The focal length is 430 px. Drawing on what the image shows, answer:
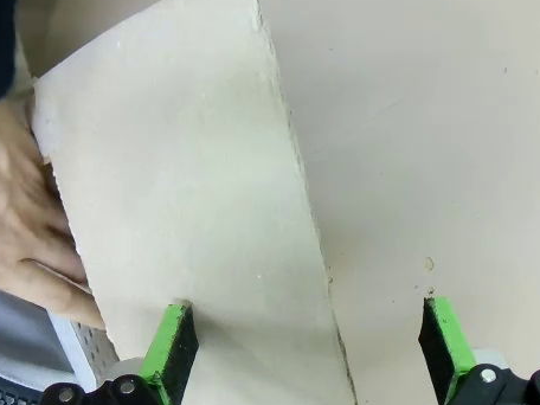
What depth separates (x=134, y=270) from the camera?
171 mm

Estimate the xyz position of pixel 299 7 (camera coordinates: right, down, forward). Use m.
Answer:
(0.019, -0.133, 0.272)

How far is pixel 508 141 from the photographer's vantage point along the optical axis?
0.965ft

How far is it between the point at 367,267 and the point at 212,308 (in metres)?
0.17

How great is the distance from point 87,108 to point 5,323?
0.558 feet

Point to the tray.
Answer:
(19,341)

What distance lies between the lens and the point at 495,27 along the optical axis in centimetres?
28.1

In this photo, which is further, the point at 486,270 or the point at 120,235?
the point at 486,270

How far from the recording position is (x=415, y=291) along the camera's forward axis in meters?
0.31

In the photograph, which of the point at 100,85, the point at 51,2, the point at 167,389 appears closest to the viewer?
the point at 167,389

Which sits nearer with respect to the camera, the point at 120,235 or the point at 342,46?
the point at 120,235

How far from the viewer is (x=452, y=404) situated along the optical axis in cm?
8.4

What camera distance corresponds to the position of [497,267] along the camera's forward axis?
30.8 cm

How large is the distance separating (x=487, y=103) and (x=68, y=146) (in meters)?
0.28

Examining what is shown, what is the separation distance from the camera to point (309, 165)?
0.943 ft

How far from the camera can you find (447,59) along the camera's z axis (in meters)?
0.28

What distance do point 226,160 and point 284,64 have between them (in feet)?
0.54

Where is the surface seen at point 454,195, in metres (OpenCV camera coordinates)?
(0.136, -0.004, 0.297)
